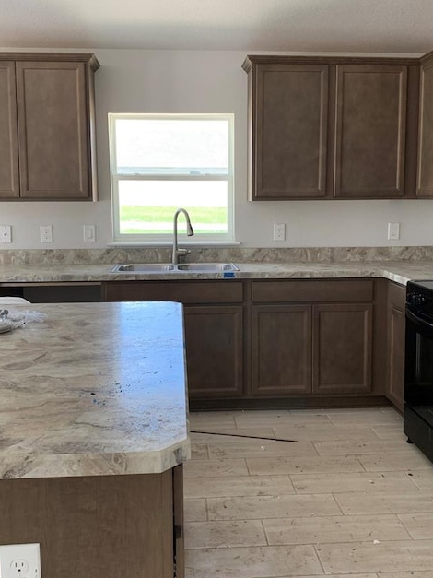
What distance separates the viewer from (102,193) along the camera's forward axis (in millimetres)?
3792

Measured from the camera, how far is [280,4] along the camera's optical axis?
2.85 meters

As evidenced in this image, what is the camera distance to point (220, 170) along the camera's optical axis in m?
3.87

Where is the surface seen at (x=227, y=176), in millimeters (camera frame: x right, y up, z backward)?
(82, 864, -3882)

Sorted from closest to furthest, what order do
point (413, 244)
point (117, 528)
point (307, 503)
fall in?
1. point (117, 528)
2. point (307, 503)
3. point (413, 244)

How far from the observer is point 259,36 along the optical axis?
11.0ft

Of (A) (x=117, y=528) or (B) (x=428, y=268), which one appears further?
(B) (x=428, y=268)

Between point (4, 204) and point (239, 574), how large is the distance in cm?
294

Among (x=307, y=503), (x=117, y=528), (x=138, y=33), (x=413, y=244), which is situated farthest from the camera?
(x=413, y=244)

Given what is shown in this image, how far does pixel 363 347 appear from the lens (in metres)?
3.45

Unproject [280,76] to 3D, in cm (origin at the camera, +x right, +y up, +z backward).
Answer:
(44, 144, -340)

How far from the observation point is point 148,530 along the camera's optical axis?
100 centimetres

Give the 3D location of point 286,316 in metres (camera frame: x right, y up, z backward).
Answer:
(0.46, -0.18, -3.39)

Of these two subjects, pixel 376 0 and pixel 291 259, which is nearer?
pixel 376 0

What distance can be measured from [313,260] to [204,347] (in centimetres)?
113

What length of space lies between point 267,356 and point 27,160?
2.07 m

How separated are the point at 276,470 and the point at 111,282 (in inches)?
59.3

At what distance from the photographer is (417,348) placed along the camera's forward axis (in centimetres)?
285

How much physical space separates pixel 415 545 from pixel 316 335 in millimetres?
1489

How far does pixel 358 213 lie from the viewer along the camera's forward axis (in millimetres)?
3911

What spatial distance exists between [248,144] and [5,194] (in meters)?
1.72

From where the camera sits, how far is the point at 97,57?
3.65 meters
